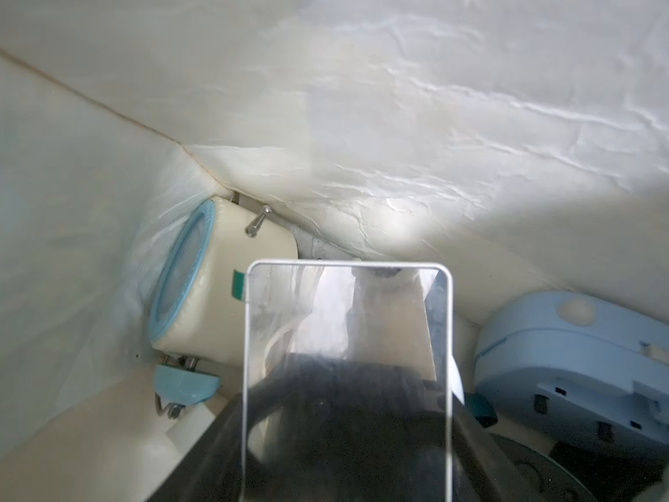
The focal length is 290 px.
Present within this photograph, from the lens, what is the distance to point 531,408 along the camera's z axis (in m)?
0.163

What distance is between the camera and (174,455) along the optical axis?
0.208 metres

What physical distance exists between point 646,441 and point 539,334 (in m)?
0.066

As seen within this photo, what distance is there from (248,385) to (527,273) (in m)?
0.145

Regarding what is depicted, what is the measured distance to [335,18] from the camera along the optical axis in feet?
0.224

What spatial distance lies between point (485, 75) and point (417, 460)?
0.327 feet

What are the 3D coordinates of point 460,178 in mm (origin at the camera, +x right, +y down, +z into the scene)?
(50, -27, 114)

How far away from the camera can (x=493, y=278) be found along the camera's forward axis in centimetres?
16.7

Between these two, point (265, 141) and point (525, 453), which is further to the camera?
point (525, 453)

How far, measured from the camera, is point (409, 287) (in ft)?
0.273

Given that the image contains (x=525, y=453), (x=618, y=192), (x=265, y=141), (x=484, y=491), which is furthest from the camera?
(x=525, y=453)

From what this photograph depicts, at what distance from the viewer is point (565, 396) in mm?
138

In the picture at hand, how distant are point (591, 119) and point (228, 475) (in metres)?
0.132

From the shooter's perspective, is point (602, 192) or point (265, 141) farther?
point (265, 141)

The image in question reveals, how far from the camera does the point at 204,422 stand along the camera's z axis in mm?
172

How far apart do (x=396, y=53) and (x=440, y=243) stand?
4.01 inches

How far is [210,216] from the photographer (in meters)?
0.156

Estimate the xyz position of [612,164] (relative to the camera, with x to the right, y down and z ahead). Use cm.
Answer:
(8.5, -2.5, 8.5)

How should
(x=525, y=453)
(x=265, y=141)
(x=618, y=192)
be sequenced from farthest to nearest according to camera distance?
1. (x=525, y=453)
2. (x=265, y=141)
3. (x=618, y=192)

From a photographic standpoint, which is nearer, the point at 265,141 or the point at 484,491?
the point at 484,491

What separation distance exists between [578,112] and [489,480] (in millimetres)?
88

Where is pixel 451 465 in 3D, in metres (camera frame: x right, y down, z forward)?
(0.031, 0.054, 0.079)

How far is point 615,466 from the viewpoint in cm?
16.0
